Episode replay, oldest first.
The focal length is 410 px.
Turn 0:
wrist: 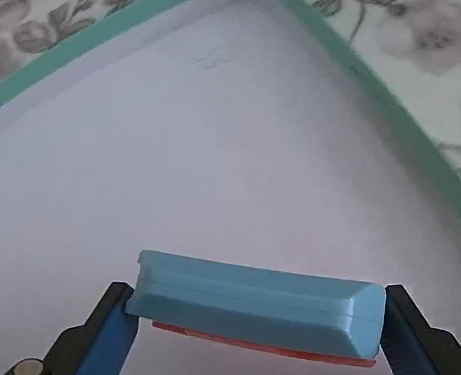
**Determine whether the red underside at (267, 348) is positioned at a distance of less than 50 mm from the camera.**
no

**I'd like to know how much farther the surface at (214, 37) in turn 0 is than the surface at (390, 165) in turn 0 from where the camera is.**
55 mm

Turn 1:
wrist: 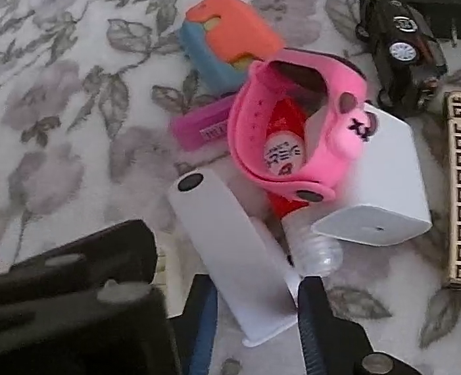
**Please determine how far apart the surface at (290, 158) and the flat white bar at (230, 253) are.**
50 mm

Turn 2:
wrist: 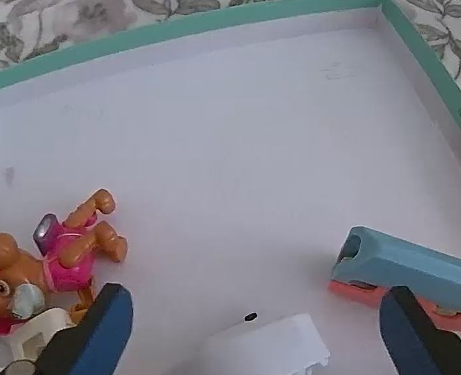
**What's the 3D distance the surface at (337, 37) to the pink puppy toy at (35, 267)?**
227 mm

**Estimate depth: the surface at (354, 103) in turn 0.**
184 mm

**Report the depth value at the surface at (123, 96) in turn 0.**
219 mm

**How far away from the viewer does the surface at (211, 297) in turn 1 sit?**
114 mm

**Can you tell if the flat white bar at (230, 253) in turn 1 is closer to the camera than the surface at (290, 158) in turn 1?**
yes

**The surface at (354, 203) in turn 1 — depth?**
118 mm

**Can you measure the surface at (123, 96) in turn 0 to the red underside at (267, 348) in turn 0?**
169 mm

